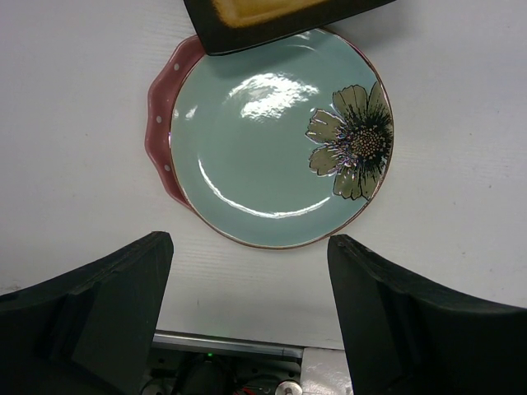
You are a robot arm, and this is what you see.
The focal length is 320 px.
is the mint flower plate at (269, 137) more right than the gripper fingers
=> yes
From the fingertips, how far forward (along the gripper axis) is the mint flower plate at (269, 137), in centimeters?
=> Close to 15.3 cm.
